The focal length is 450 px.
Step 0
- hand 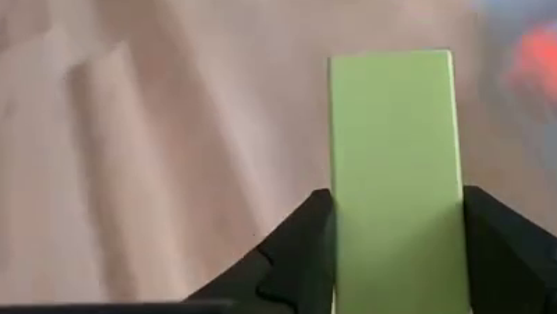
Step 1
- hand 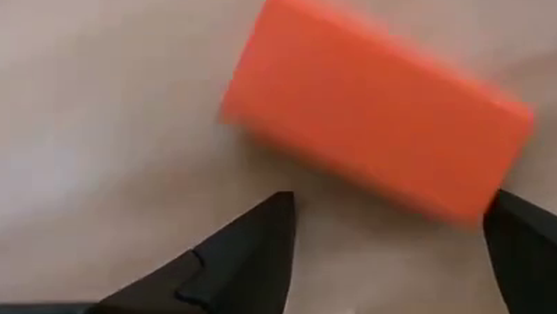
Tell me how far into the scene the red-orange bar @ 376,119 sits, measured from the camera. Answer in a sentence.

From where the picture was taken, the red-orange bar @ 376,119 is about 8.7 cm away.

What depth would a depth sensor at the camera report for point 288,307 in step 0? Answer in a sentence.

The distance from the camera to point 288,307 in step 0 is 6.4 cm.

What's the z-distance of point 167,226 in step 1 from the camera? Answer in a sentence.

The z-distance from the camera to point 167,226 in step 1 is 12.1 cm.

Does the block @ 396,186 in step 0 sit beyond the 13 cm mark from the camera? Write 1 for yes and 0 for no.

0

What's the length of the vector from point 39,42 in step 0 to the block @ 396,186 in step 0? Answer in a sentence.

A straight line from point 39,42 in step 0 to the block @ 396,186 in step 0 would be 32.3 cm long.

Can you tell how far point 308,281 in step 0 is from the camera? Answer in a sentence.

The camera sees point 308,281 in step 0 at a depth of 7.5 cm.

